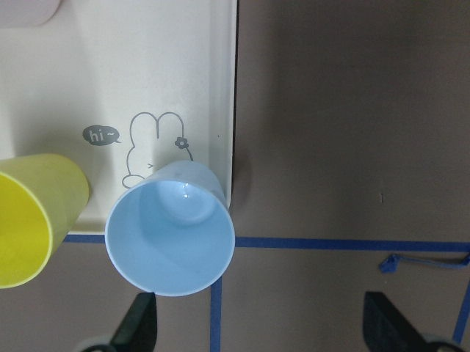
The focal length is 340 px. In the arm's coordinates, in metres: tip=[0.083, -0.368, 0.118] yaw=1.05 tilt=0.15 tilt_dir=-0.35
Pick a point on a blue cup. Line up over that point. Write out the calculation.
Blue cup: at (170, 234)
Going straight down, the gripper lands at: (248, 206)
Gap right in the picture ≈ -0.062 m
Gap up in the picture ≈ -0.011 m
Picture right, in the arm's axes = (cos(yaw), sin(yaw)) = (cos(1.05), sin(1.05)) = (0.498, 0.867)
Picture up, in the arm's axes = (-sin(yaw), cos(yaw)) = (-0.867, 0.498)
Move = gap right × picture right + gap up × picture up = -0.062 × (0.498, 0.867) + (-0.011) × (-0.867, 0.498) = (-0.021, -0.059) m
Goal = tip + move = (0.083, -0.368) + (-0.021, -0.059) = (0.062, -0.427) m
Length of the move = √((-0.021)² + (-0.059)²) = 0.063 m
Lined up to begin with (within 0.02 m)? 0.063 ≥ 0.02, so no
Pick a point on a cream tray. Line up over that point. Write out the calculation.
Cream tray: at (183, 73)
Going straight down, the gripper lands at: (248, 206)
Gap right in the picture ≈ -0.047 m
Gap up in the picture ≈ 0.108 m
Picture right, in the arm's axes = (cos(yaw), sin(yaw)) = (cos(1.05), sin(1.05)) = (0.498, 0.867)
Picture up, in the arm's axes = (-sin(yaw), cos(yaw)) = (-0.867, 0.498)
Move = gap right × picture right + gap up × picture up = -0.047 × (0.498, 0.867) + 0.108 × (-0.867, 0.498) = (-0.117, 0.013) m
Goal = tip + move = (0.083, -0.368) + (-0.117, 0.013) = (-0.034, -0.355) m
Length of the move = √((-0.117)² + 0.013²) = 0.118 m
Lined up to begin with (within 0.02 m)? 0.118 ≥ 0.02, so no
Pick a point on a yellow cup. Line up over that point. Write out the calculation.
Yellow cup: at (32, 219)
Going straight down, the gripper lands at: (248, 206)
Gap right in the picture ≈ -0.163 m
Gap up in the picture ≈ 0.005 m (measured parallel to the ground, though from here the point appears below the landing spot)
Picture right, in the arm's axes = (cos(yaw), sin(yaw)) = (cos(1.05), sin(1.05)) = (0.498, 0.867)
Picture up, in the arm's axes = (-sin(yaw), cos(yaw)) = (-0.867, 0.498)
Move = gap right × picture right + gap up × picture up = -0.163 × (0.498, 0.867) + 0.005 × (-0.867, 0.498) = (-0.086, -0.139) m
Goal = tip + move = (0.083, -0.368) + (-0.086, -0.139) = (-0.003, -0.507) m
Length of the move = √((-0.086)² + (-0.139)²) = 0.163 m
Lined up to begin with (within 0.02 m)? 0.163 ≥ 0.02, so no
